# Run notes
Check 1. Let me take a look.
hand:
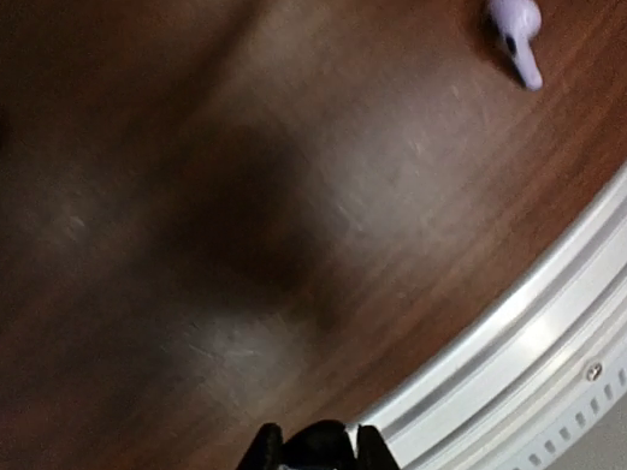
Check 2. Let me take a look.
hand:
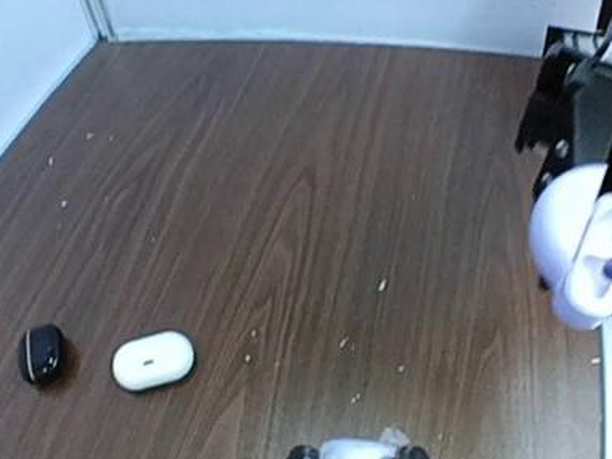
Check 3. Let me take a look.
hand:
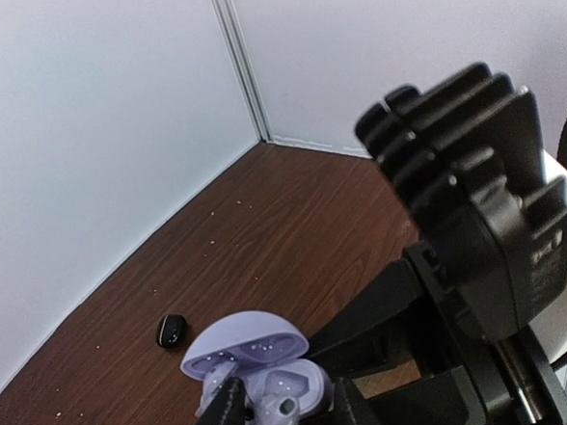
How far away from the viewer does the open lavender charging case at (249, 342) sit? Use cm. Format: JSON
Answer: {"estimate_cm": 10.0}
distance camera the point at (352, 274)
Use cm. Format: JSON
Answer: {"estimate_cm": 45.0}
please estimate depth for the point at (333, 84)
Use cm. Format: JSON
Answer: {"estimate_cm": 66.8}
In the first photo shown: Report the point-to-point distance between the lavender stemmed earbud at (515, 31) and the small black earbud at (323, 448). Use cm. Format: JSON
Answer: {"estimate_cm": 12.4}
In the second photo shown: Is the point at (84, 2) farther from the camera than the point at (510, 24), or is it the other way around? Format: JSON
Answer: {"estimate": "point at (84, 2)"}
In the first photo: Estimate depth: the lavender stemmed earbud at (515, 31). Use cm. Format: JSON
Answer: {"estimate_cm": 9.9}
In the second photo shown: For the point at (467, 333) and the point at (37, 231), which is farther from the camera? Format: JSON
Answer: {"estimate": "point at (37, 231)"}
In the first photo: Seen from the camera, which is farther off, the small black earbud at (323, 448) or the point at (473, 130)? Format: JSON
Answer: {"estimate": "point at (473, 130)"}
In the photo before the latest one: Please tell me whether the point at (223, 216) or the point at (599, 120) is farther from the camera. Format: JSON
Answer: {"estimate": "point at (223, 216)"}
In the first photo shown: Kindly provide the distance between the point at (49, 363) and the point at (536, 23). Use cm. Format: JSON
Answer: {"estimate_cm": 19.9}
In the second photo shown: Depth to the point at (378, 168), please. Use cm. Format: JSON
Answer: {"estimate_cm": 52.8}
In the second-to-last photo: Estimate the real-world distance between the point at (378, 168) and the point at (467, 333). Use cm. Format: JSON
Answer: {"estimate_cm": 19.7}
